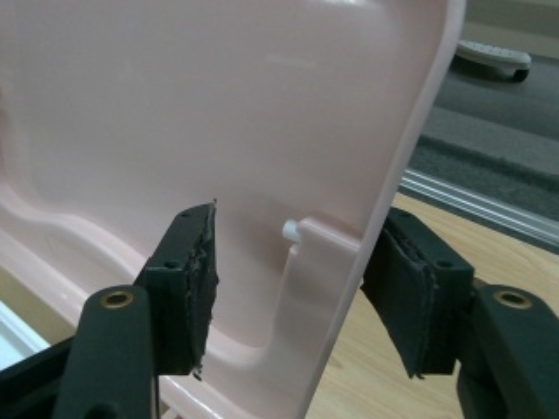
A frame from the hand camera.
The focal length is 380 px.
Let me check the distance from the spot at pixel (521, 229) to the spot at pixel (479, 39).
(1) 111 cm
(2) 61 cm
(2)
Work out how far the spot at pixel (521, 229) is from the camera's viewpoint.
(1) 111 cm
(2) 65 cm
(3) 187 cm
(1)
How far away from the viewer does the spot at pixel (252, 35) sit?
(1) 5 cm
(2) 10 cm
(2)
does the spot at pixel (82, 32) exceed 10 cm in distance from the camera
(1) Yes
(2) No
(1)
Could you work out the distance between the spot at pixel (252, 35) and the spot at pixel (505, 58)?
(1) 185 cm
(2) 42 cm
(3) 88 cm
(1)
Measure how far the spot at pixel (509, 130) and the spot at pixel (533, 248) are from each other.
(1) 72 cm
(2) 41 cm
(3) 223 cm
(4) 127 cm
(4)
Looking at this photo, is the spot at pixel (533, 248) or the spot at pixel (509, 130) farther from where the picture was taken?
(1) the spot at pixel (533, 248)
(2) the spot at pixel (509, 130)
(2)
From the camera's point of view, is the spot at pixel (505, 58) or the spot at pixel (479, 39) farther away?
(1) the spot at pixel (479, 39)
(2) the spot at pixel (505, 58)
(2)
